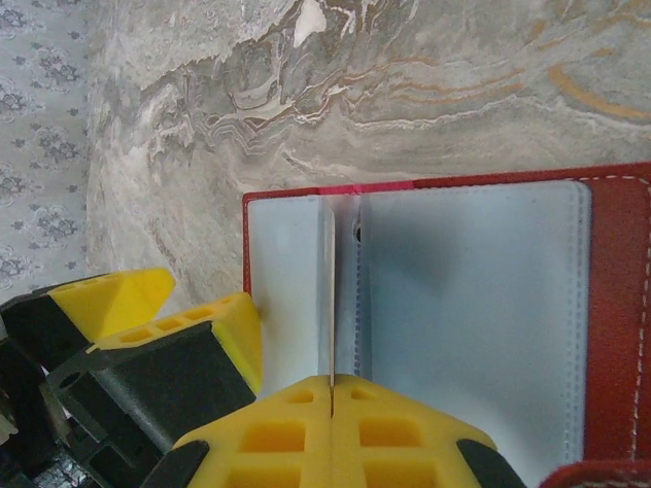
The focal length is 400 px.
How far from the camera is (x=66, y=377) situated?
0.388ft

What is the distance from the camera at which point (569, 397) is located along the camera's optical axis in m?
0.084

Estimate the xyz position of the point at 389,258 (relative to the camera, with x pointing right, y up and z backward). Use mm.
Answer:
(20, -5, -122)

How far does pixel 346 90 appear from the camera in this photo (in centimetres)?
14.4

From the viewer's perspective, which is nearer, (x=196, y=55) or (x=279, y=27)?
(x=279, y=27)

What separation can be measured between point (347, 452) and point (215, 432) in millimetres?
23

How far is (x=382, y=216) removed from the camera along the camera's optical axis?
0.411 feet

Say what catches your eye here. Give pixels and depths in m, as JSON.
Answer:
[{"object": "card holder", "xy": [460, 306], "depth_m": 0.103}]

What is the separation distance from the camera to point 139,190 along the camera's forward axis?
354 millimetres

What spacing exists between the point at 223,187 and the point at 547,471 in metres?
0.189

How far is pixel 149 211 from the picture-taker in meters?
0.329

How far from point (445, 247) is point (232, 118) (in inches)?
5.97

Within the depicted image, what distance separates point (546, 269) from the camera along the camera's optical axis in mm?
86

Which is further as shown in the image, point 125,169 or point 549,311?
point 125,169

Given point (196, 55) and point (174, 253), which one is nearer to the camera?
point (196, 55)

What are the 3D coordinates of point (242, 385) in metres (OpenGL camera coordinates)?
(-0.030, -0.052, -0.146)

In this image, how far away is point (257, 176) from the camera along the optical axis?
0.194 m

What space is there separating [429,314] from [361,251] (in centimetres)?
3.2
